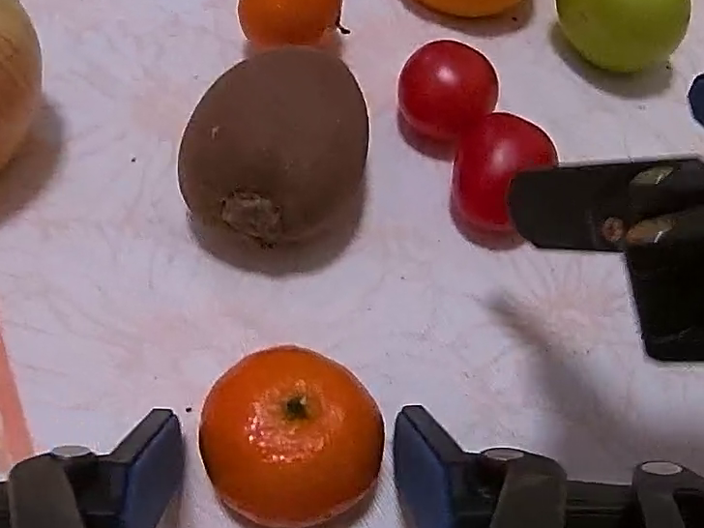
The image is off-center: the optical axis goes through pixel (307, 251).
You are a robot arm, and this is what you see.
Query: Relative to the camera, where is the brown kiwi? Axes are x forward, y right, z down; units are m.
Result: (0.175, -0.004, -0.027)
